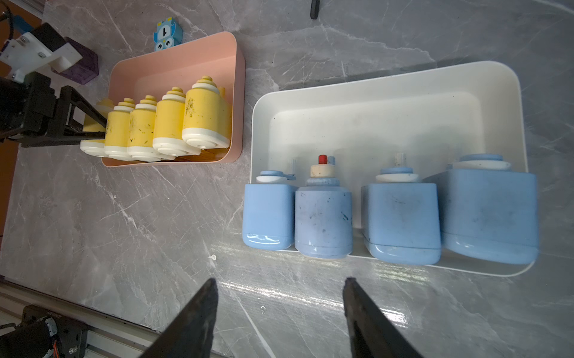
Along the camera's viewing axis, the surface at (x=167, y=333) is 2.5 inches out.
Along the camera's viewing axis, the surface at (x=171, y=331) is 2.6 inches out.
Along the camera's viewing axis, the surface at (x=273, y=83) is 12.3 inches out.
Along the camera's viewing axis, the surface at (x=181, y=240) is 13.1 inches out.
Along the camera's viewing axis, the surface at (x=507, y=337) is 7.8 inches out.
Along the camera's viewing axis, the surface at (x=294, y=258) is 10.7 inches out.
